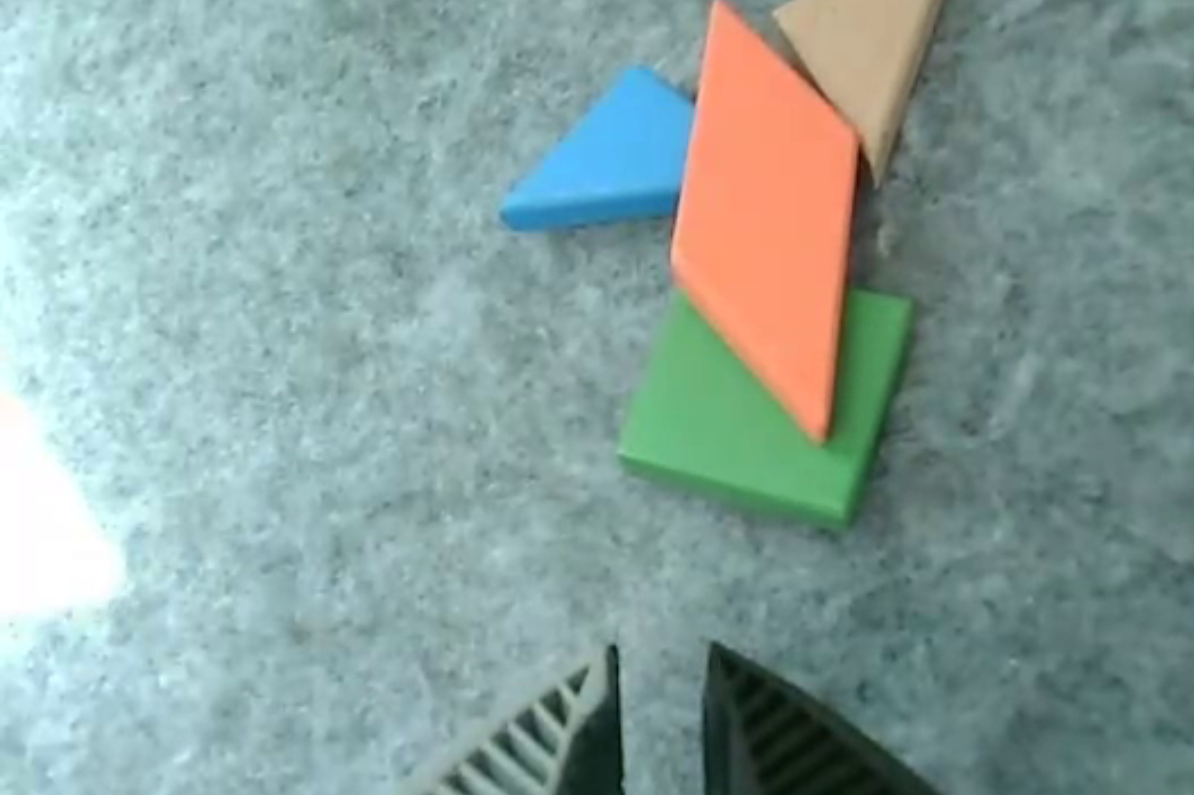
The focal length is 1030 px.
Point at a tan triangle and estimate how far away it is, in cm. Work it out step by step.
Pixel: (873, 30)
Edge pixels: (775, 22), (919, 72)
Size in pixels = √((919 - 775)² + (72 - 22)²) = 152 px
Actual size ≈ 2.3 cm
Distance = focal length · actual size / size in pixels = 1030 · 2.3 / 152 = 15.6 cm
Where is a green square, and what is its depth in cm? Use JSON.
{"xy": [737, 426], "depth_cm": 14.4}
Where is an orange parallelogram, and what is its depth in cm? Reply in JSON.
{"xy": [766, 211], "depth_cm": 14.8}
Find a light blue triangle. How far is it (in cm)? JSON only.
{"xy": [601, 166], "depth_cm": 15.2}
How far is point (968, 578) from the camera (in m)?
0.14
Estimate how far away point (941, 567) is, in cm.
14.2
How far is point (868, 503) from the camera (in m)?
0.15
